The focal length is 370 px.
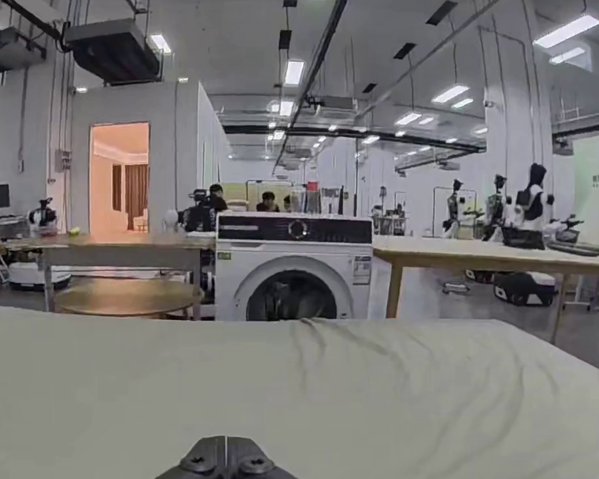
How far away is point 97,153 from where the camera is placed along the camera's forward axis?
250.47 inches

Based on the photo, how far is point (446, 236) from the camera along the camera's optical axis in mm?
6537

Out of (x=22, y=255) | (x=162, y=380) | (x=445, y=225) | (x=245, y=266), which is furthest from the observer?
(x=445, y=225)

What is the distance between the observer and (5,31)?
365.0 centimetres

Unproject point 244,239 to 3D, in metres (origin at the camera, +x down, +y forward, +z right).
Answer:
(0.000, 1.338, -0.198)

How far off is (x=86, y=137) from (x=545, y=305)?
735.1 cm

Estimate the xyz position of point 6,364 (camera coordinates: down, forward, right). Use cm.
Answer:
(23.2, 52.4, -54.7)

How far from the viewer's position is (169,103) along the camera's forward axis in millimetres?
5979

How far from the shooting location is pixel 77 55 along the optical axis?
4455 millimetres

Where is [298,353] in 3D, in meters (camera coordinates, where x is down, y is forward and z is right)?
(0.231, 0.737, 0.002)

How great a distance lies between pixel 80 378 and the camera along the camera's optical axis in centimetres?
53.2

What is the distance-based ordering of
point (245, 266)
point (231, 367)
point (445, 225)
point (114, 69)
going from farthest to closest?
point (445, 225), point (114, 69), point (245, 266), point (231, 367)

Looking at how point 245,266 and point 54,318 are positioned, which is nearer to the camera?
point 54,318

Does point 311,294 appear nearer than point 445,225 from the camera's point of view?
Yes

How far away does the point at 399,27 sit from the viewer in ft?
25.499

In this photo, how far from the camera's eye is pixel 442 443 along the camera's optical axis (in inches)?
17.18

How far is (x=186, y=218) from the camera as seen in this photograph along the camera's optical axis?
271.3 cm

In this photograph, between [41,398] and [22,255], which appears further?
[22,255]

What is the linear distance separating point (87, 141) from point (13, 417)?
6666 mm

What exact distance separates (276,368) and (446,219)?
6.894 metres

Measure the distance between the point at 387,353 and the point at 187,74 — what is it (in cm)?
905.7

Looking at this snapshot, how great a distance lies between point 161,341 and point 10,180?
6.156 m

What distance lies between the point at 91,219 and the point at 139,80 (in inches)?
105.57
